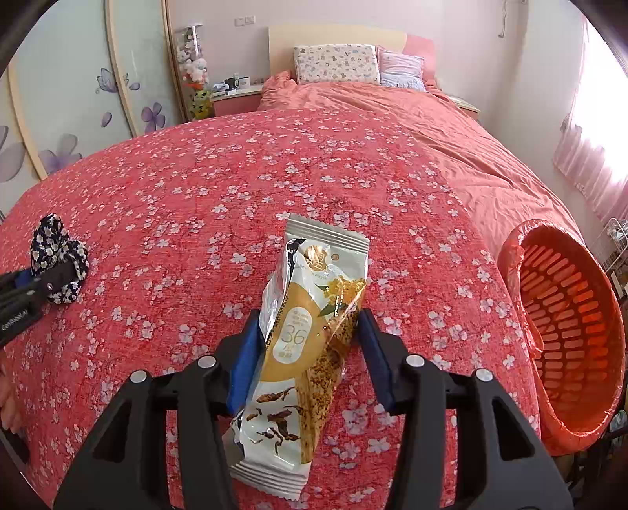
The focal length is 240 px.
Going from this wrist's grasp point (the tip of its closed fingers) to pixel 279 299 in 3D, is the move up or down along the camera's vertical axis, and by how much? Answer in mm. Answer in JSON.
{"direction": "up", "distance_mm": 18}

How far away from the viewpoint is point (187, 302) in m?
0.131

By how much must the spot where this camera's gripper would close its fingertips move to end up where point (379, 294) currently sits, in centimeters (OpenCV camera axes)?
(3.7, -1.5, 0.6)

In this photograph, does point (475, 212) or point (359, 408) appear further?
point (475, 212)

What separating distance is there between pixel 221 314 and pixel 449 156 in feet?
3.237

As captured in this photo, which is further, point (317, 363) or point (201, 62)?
point (201, 62)

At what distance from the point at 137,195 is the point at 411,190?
0.280m

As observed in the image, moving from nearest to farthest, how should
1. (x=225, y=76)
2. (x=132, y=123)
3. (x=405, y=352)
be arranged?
(x=405, y=352) < (x=132, y=123) < (x=225, y=76)

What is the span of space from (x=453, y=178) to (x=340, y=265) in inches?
29.33

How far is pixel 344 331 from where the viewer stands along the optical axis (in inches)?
4.09

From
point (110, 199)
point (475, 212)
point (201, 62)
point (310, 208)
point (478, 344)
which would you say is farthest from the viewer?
point (201, 62)

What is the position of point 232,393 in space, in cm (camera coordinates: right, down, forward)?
(-2.5, 4.2, 6.3)

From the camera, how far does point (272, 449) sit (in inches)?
2.68

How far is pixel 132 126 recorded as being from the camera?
1.058m

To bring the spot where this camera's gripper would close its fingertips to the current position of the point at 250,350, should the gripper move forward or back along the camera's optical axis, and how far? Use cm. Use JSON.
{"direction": "back", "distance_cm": 4.4}

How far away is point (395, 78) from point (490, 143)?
0.980m

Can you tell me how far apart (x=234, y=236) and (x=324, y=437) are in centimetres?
13.7

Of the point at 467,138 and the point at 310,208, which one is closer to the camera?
the point at 310,208

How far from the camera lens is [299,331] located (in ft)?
0.317

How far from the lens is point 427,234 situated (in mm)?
166

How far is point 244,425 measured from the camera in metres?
0.072

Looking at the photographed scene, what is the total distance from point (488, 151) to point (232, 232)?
126.2cm

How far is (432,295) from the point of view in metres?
0.134

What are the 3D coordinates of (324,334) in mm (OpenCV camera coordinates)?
(4, 33, 99)

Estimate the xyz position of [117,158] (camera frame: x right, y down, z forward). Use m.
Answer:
(-0.337, -0.169, 0.288)

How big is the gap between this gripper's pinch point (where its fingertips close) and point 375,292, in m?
0.039

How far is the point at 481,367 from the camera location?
0.335 ft
